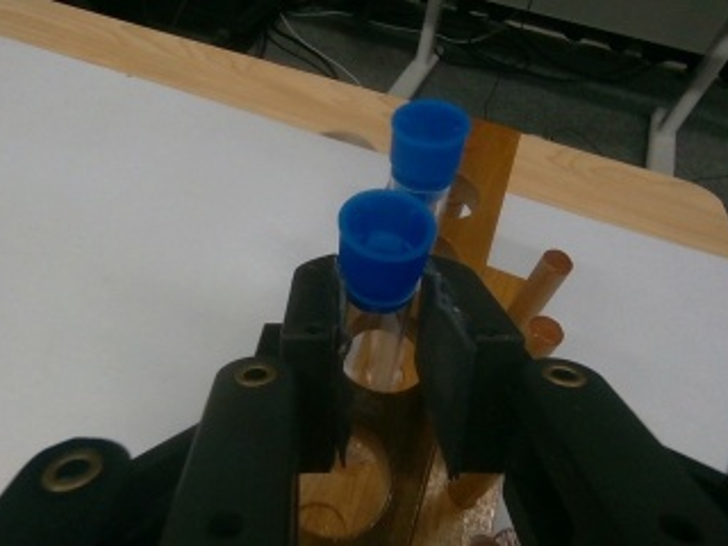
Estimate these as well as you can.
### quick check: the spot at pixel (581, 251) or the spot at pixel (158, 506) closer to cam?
The spot at pixel (158, 506).

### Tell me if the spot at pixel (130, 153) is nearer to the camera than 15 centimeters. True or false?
False.

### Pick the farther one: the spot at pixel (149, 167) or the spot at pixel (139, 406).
The spot at pixel (149, 167).

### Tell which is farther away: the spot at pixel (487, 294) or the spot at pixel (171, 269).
The spot at pixel (171, 269).

